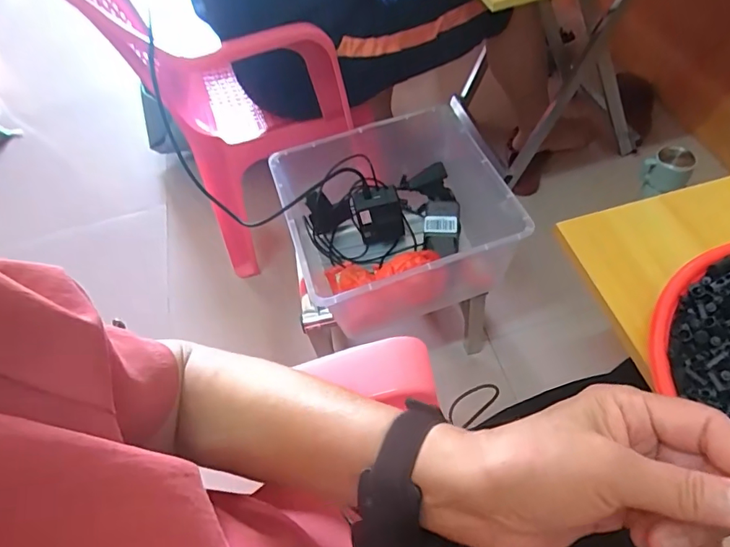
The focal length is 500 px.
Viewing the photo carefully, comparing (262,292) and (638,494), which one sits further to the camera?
(262,292)

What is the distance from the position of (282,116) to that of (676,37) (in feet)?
3.11

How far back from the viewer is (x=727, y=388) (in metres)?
0.31

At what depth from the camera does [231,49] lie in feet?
2.23

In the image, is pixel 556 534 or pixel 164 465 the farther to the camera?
pixel 164 465

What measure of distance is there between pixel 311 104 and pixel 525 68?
68.6 centimetres

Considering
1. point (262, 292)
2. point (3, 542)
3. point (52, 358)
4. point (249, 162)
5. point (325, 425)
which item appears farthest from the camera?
point (262, 292)

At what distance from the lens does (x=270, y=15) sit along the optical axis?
873 millimetres

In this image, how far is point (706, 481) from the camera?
185mm

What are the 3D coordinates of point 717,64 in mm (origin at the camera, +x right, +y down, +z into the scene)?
(804, -478, 1072)

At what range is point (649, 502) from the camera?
18.5cm

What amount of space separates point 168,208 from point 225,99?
0.42 m

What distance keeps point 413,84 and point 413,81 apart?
0.034 feet

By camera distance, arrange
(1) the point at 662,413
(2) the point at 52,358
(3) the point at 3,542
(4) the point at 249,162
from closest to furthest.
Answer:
1. (3) the point at 3,542
2. (1) the point at 662,413
3. (2) the point at 52,358
4. (4) the point at 249,162

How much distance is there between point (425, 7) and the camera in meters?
0.86

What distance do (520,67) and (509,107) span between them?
12.3cm

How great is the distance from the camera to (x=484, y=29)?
0.87 metres

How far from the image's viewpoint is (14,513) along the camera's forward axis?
18.5 cm

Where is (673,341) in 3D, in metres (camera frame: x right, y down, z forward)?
(0.214, 0.047, 0.329)

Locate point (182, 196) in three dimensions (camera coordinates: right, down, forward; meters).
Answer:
(-0.455, -0.195, 1.291)

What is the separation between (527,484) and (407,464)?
0.06 meters

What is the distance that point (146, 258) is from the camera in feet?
4.30

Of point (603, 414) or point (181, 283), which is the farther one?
point (181, 283)
